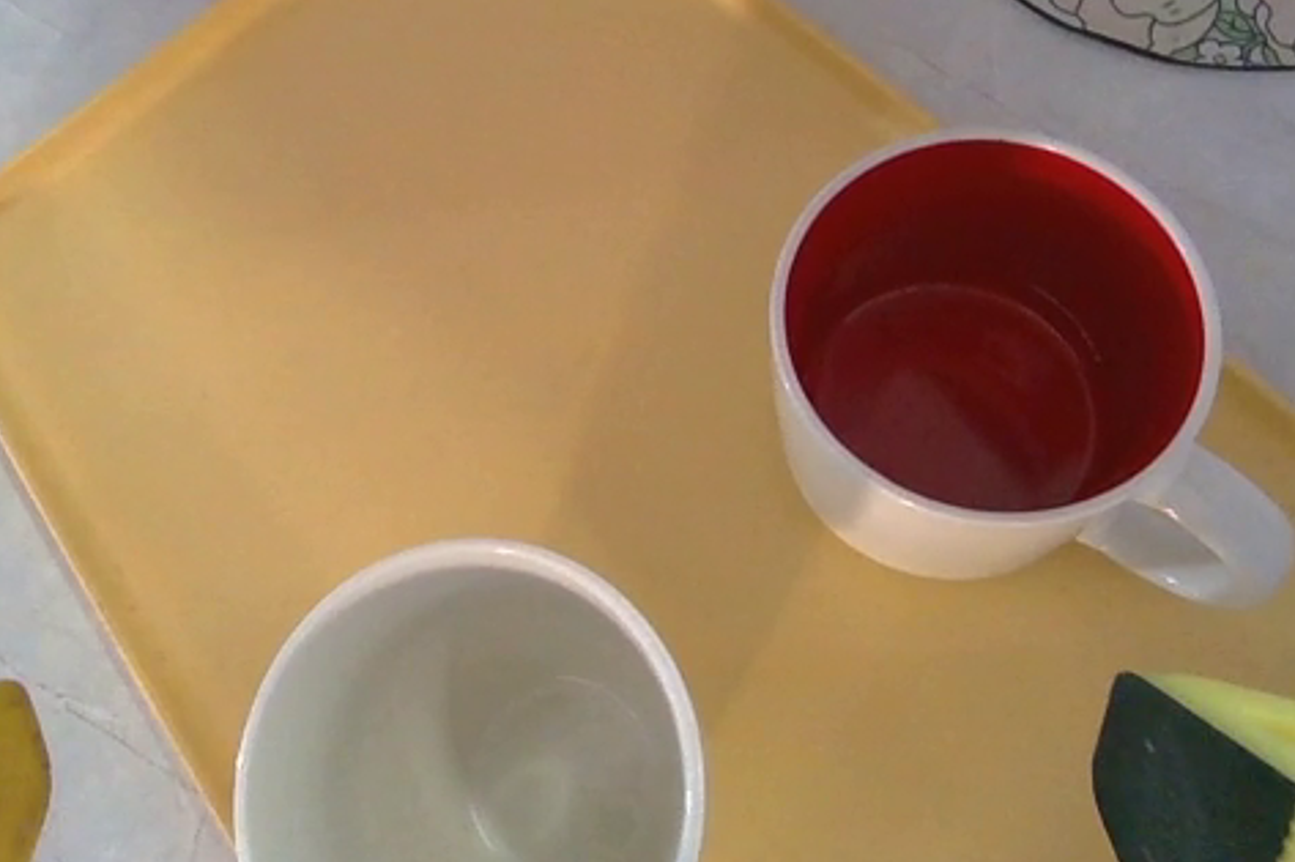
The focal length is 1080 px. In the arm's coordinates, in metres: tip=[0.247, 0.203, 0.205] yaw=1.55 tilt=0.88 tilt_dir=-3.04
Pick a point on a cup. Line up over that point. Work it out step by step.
Cup: pixel (472, 792)
Spot straight below the gripper: (652, 761)
Offset right in the picture: about -0.053 m
Offset up in the picture: about -0.004 m
Picture right, in the arm's axes = (cos(yaw), sin(yaw)) = (cos(1.55), sin(1.55)) = (0.021, 1.000)
Picture up, in the arm's axes = (-sin(yaw), cos(yaw)) = (-1.000, 0.021)
Move = offset right * picture right + offset up * picture up = -0.053 * (0.021, 1.000) + (-0.004) * (-1.000, 0.021) = (0.003, -0.053) m
Target = tip + move = (0.247, 0.203) + (0.003, -0.053) = (0.250, 0.150) m
Length of the move = sqrt(0.003^2 + (-0.053)^2) = 0.053 m
Lined up already (within 0.02 m)? 0.053 >= 0.02, so no
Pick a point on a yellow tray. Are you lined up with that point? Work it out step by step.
Yellow tray: pixel (398, 264)
Spot straight below the gripper: (652, 761)
Offset right in the picture: about -0.082 m
Offset up in the picture: about 0.147 m
Picture right, in the arm's axes = (cos(yaw), sin(yaw)) = (cos(1.55), sin(1.55)) = (0.021, 1.000)
Picture up, in the arm's axes = (-sin(yaw), cos(yaw)) = (-1.000, 0.021)
Move = offset right * picture right + offset up * picture up = -0.082 * (0.021, 1.000) + 0.147 * (-1.000, 0.021) = (-0.149, -0.079) m
Target = tip + move = (0.247, 0.203) + (-0.149, -0.079) = (0.098, 0.124) m
Length of the move = sqrt((-0.149)^2 + (-0.079)^2) = 0.169 m
Lined up (within 0.02 m)? 0.169 >= 0.02, so no
